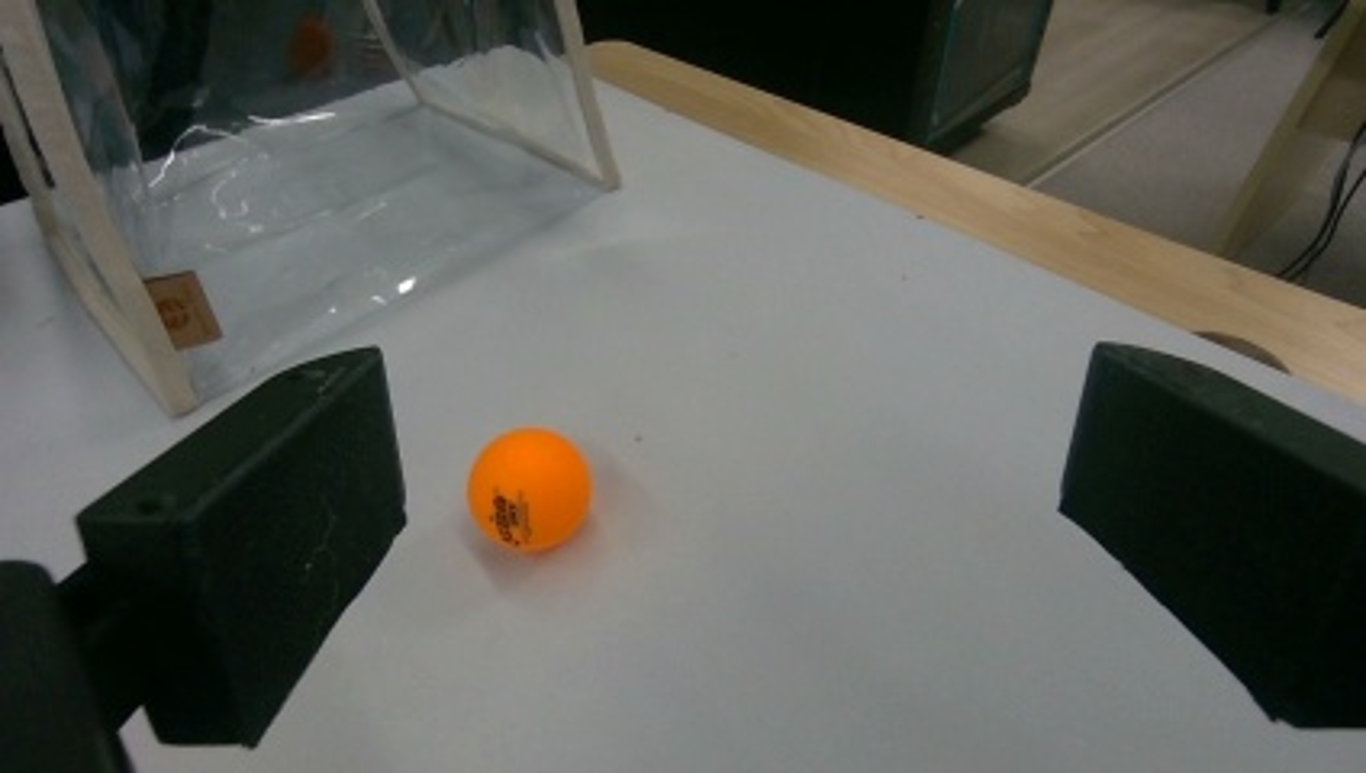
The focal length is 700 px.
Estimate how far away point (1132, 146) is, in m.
1.83
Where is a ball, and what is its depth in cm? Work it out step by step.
Position in the image: (529, 487)
Edge pixels: (468, 491), (591, 491)
Span in pixels = 591 - 468 = 123 px
True span ≈ 3.8 cm
Distance from the camera = focal length * true span / span in pixels = 700 * 3.8 / 123 = 21.6 cm
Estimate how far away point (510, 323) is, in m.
0.33
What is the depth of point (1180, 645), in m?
0.20
